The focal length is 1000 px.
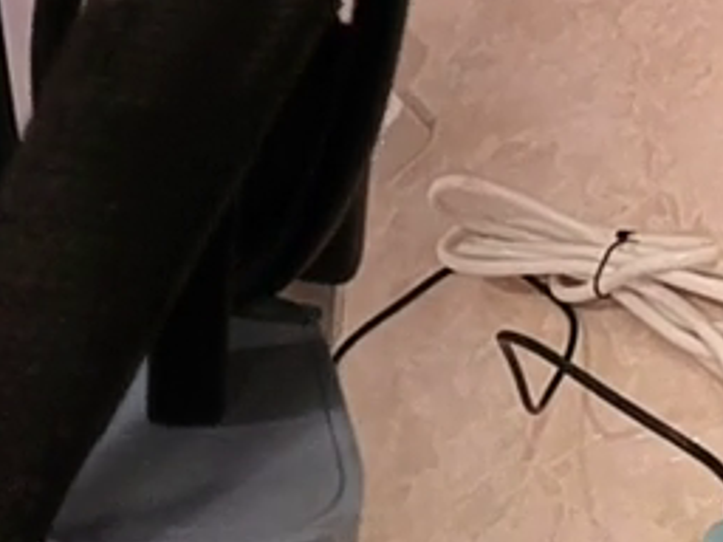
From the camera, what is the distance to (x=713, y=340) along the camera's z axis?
39.4 cm

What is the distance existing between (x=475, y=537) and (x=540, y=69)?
0.27 m

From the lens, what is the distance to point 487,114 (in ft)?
1.87

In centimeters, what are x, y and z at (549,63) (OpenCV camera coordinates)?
(11.0, -11.6, 56.2)

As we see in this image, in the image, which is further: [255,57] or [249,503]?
[249,503]

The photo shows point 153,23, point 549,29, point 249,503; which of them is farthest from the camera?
point 549,29

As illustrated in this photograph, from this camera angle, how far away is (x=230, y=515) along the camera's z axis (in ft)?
0.24

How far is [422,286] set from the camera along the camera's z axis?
0.54 meters

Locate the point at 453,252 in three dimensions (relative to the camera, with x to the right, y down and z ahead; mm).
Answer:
(45, -8, 486)

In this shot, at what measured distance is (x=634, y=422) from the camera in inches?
16.45

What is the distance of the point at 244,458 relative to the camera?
78 mm

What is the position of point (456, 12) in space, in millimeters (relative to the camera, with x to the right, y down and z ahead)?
(64, -166, 638)

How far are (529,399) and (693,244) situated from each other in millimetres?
102

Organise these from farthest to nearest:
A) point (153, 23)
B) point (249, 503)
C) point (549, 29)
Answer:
point (549, 29) > point (249, 503) > point (153, 23)

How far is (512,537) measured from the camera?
1.391 ft

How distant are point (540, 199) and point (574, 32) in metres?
0.11

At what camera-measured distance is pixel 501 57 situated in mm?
590

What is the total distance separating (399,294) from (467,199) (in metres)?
0.06

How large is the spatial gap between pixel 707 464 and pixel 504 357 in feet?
0.40

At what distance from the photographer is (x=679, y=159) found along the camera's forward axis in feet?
1.54

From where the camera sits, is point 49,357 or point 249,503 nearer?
point 49,357

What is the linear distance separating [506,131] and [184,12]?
523 mm

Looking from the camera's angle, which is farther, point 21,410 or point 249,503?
point 249,503
